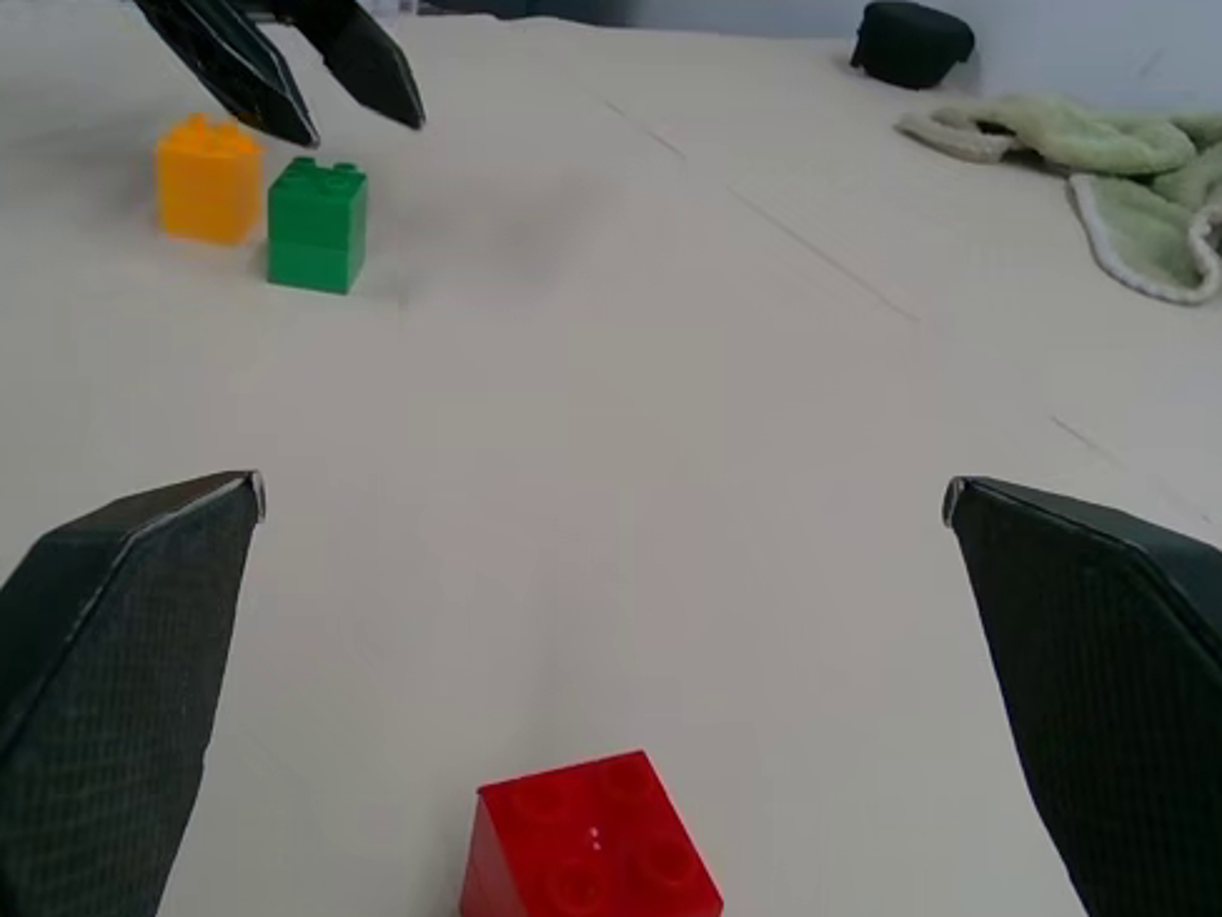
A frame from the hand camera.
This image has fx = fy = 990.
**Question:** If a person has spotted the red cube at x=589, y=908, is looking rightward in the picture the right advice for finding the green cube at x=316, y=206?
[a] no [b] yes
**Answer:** [a]

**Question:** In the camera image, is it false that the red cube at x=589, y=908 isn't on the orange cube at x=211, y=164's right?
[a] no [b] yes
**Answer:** [b]

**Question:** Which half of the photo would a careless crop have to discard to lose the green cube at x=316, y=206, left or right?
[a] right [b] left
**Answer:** [b]

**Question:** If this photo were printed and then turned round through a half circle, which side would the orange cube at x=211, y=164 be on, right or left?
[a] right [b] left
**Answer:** [a]

